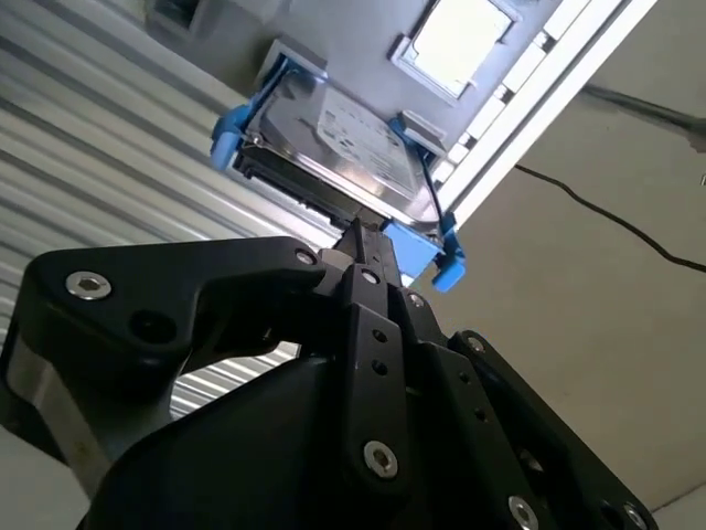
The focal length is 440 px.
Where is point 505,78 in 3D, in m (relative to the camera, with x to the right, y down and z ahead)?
(0.105, -0.126, 0.297)

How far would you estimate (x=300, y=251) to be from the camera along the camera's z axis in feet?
0.377

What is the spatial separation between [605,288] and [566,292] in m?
0.127

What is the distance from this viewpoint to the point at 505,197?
126.3 cm

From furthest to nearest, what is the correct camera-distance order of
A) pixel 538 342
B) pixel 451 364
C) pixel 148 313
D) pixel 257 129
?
pixel 538 342 > pixel 257 129 > pixel 451 364 > pixel 148 313

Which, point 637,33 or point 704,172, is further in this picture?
point 704,172

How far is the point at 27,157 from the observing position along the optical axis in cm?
33.1

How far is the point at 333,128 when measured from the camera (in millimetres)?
217

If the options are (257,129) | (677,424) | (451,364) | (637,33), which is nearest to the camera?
(451,364)

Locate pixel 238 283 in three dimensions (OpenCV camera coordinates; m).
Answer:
(-0.024, 0.004, 0.094)

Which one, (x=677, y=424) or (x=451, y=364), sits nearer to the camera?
(x=451, y=364)

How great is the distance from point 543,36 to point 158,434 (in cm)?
32.2

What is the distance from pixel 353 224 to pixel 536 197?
123.8 cm

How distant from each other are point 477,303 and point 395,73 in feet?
4.210

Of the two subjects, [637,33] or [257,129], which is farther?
[637,33]

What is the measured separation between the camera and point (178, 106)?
1.022 ft

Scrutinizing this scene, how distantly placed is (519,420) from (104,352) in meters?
0.086

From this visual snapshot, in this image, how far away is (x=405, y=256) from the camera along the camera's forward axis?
0.189 meters

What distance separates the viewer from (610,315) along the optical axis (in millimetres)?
1507

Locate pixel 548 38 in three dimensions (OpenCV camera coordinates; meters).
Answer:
(0.131, -0.149, 0.286)

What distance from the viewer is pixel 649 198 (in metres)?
1.262

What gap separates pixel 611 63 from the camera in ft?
3.505
